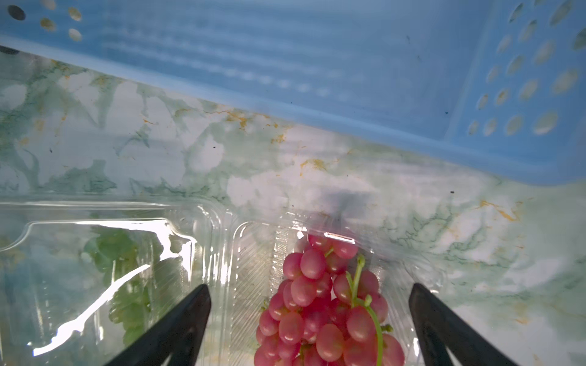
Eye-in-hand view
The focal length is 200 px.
[INFO] gripper aim correction toward the empty light-blue perforated basket at (349, 63) (centimetres; positive means right and up): 3, 9
[INFO] TCP approach distance the empty light-blue perforated basket at (349, 63) (centimetres): 11
